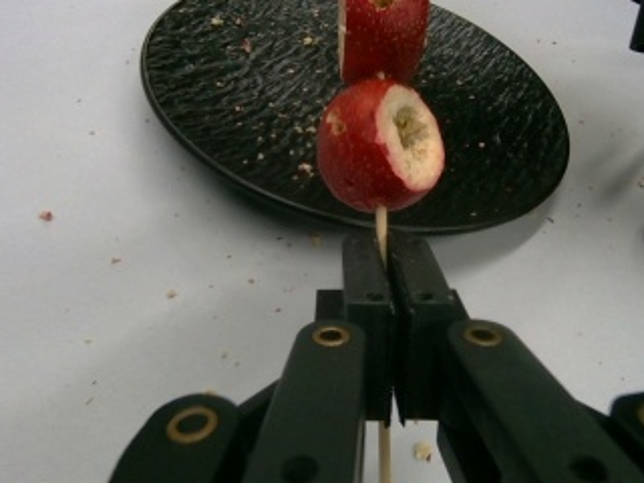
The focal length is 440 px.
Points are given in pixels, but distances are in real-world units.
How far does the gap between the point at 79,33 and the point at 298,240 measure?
17.3cm

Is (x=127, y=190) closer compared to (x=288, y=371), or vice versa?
(x=288, y=371)

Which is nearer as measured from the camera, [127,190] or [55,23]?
[127,190]

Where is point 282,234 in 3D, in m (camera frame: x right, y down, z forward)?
(-0.015, -0.003, 0.172)

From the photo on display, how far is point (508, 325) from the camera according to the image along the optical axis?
0.534 feet

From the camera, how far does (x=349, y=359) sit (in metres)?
0.066

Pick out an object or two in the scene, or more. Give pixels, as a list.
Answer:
- thin wooden skewer (379, 230)

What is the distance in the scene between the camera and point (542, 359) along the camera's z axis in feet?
0.511

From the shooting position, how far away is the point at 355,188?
0.090 meters

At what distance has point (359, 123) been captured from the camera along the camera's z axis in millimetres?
86

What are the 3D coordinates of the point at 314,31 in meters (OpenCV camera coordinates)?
(-0.004, -0.122, 0.254)

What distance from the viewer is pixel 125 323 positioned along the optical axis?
14.0 centimetres

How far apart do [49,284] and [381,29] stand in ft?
0.420

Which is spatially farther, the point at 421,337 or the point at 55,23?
the point at 55,23

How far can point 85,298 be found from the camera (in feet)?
0.469

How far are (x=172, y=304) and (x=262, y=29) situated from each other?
168mm

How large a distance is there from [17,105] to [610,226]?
0.279m

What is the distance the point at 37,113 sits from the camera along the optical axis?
19.1 cm
